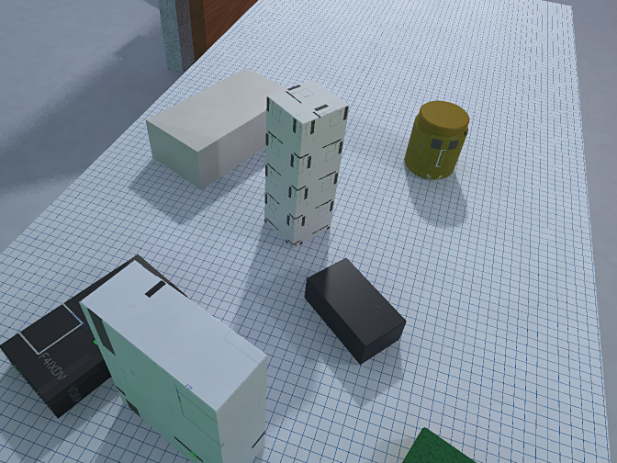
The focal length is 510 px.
Input: What's the z-distance of the box seen at x=213, y=128 from the camera? [mm]
Output: About 764 mm.
Input: I'm trying to tell which is farther from the camera, the surface at x=358, y=446 or the surface at x=407, y=318.
Output: My answer is the surface at x=407, y=318.
Input: What depth does the camera see the surface at x=318, y=196 at? [mm]
Output: I'd estimate 666 mm.
Input: Please tell me the depth of the surface at x=160, y=117 as seen from the camera. [mm]
Output: Approximately 773 mm.
Input: The surface at x=255, y=109 vs the surface at x=297, y=198: how much deeper into the scene is the first? [mm]
Output: That's about 168 mm.
Input: Give the depth of the surface at x=129, y=415 relative to the camera. [mm]
Output: Roughly 532 mm.
